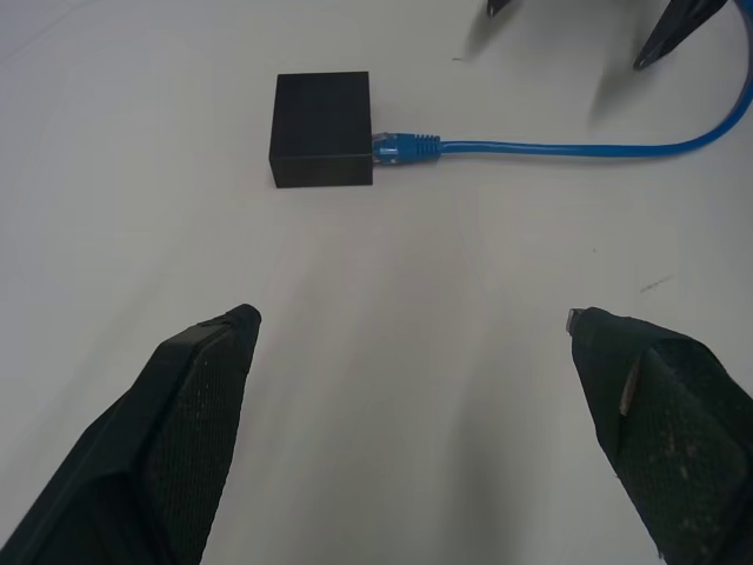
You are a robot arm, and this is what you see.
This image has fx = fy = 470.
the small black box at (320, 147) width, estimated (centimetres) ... 4
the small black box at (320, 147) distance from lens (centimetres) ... 19
